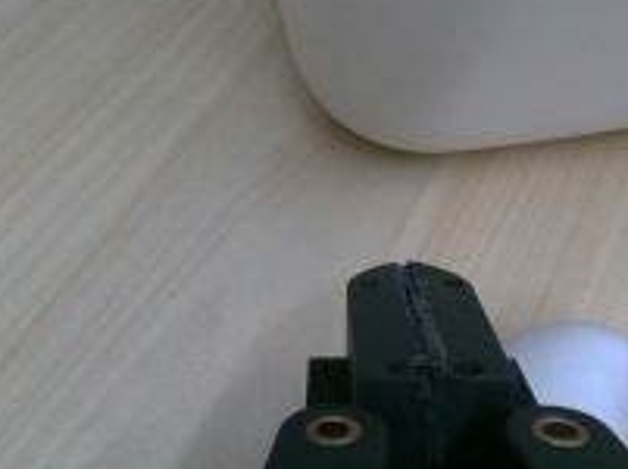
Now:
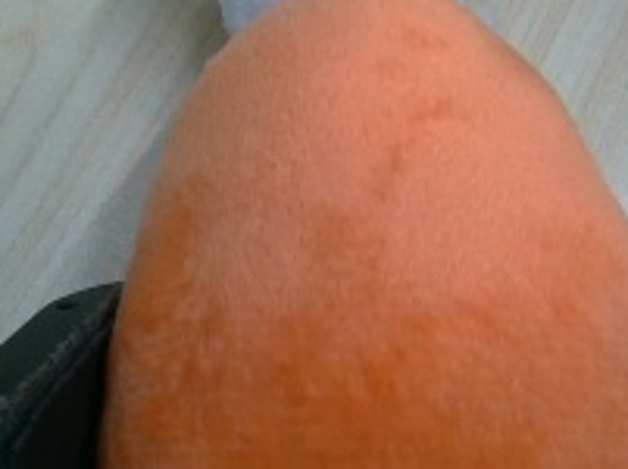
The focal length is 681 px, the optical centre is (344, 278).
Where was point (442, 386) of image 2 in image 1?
out of view
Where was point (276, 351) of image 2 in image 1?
out of view
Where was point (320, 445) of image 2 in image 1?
out of view
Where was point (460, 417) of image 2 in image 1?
out of view
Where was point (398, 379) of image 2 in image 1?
out of view
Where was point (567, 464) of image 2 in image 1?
out of view
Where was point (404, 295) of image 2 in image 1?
out of view
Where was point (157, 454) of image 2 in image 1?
out of view
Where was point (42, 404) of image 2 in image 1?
on the gripper
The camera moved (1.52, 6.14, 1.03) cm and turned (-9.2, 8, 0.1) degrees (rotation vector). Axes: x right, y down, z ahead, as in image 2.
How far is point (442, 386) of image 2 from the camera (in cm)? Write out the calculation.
Match in image 1: out of view, so can't triangulate
Depth ≈ 6.5 cm
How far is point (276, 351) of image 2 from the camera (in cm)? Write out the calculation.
Match in image 1: out of view, so can't triangulate
Depth ≈ 6.8 cm
